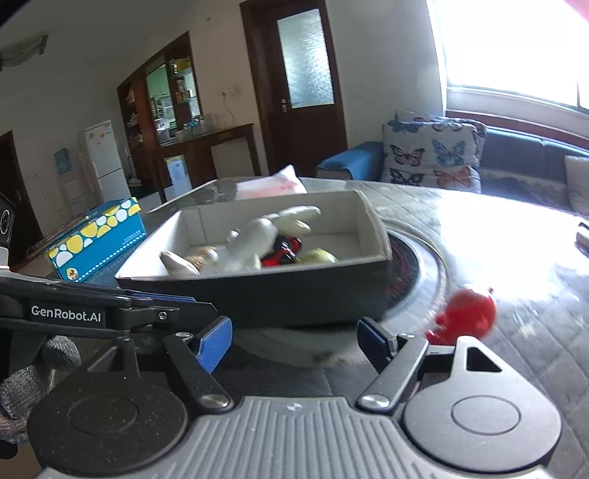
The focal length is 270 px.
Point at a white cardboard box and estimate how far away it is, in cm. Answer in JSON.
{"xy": [348, 290], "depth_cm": 24.1}
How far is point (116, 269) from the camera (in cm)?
44.1
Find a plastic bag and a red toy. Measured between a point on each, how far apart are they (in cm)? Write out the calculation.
Plastic bag: at (285, 182), depth ≈ 48.6 cm
Red toy: at (471, 311), depth ≈ 18.6 cm
Difference across the image ≈ 24.1 cm
Depth difference = 48.6 - 18.6 = 30.0 cm
Total distance = √(difference across the image² + depth difference²) = √(24.1² + 30.0²) = 38.5 cm
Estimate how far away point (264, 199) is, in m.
0.402
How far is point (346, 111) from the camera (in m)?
1.948
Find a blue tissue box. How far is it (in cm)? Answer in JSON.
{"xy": [113, 227], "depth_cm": 46.2}
